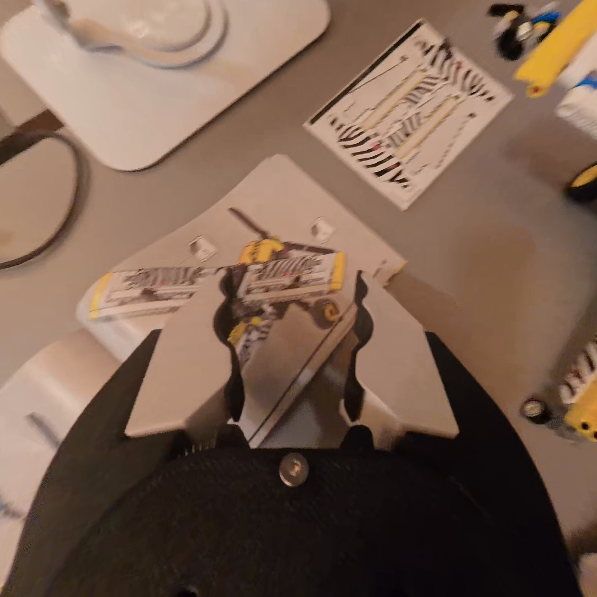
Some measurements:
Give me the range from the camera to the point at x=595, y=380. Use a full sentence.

Relative to the camera, the point at x=595, y=380 sits at a depth of 13.9 centimeters.

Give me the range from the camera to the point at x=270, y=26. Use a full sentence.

Relative to the camera, the point at x=270, y=26 sits at a depth of 20.5 centimeters.

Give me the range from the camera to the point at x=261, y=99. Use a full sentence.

Relative to the camera, the point at x=261, y=99 sits at a depth of 20.0 centimeters.

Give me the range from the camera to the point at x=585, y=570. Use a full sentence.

Relative to the camera, the point at x=585, y=570 sits at a depth of 14.3 centimeters.

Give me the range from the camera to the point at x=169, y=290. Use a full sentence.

Relative to the camera, the point at x=169, y=290 sits at a depth of 15.8 centimeters.

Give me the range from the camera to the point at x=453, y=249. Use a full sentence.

Relative to the camera, the point at x=453, y=249 sits at a depth of 18.9 centimeters.

